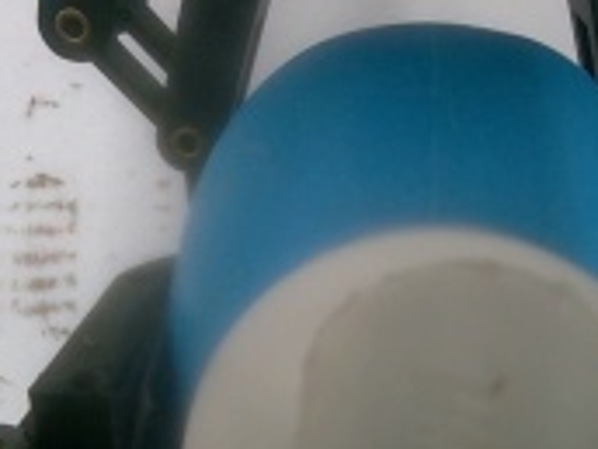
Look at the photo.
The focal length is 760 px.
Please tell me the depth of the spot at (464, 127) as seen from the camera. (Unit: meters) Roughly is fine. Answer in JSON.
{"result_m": 0.08}
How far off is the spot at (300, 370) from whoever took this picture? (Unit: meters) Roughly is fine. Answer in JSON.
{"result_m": 0.07}
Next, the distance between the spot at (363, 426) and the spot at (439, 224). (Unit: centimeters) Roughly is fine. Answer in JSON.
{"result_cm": 2}
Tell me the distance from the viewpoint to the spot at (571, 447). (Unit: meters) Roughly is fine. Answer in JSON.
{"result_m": 0.06}
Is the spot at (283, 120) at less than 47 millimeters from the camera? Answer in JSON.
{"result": false}
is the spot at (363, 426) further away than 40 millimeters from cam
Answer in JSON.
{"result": true}
